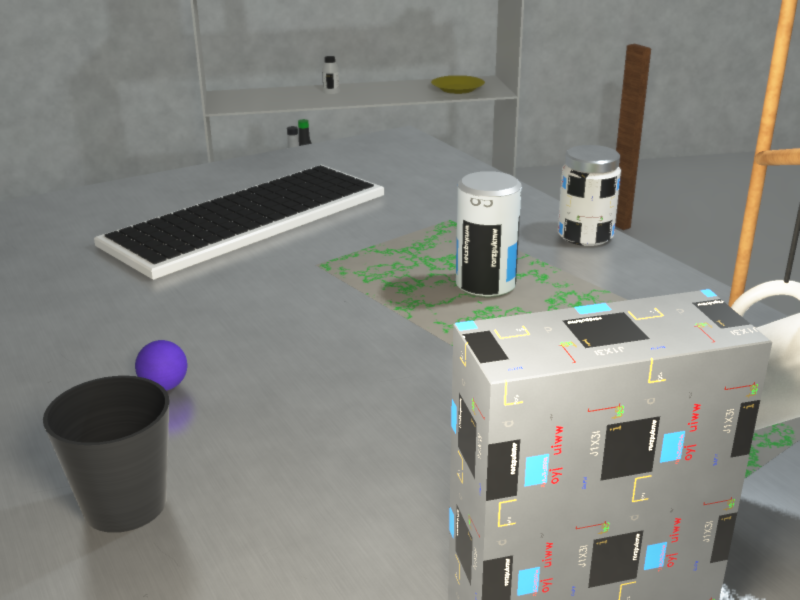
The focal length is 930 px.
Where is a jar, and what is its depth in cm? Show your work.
Position in the image: (589, 195)
Edges: (584, 245), (593, 145)
Apparent span = sqrt((593 - 584)^2 + (245 - 145)^2) = 100 px
Real span ≈ 11.9 cm
Distance from the camera = focal length * real span / apparent span = 930 * 11.9 / 100 = 110.7 cm
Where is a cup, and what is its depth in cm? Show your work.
Position in the image: (117, 467)
Edges: (106, 377), (106, 531)
Apparent span = 531 - 377 = 154 px
Real span ≈ 11.3 cm
Distance from the camera = focal length * real span / apparent span = 930 * 11.3 / 154 = 68.2 cm
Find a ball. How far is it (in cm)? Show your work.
Position in the image: (162, 363)
Edges: (140, 352), (185, 374)
Apparent span = sqrt((185 - 140)^2 + (374 - 352)^2) = 50 px
Real span ≈ 4.4 cm
Distance from the camera = focal length * real span / apparent span = 930 * 4.4 / 50 = 81.8 cm
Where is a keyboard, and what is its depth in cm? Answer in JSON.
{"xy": [235, 220], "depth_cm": 115.0}
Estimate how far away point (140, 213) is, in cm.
121.8
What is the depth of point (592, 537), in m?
0.53
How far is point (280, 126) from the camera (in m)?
3.56
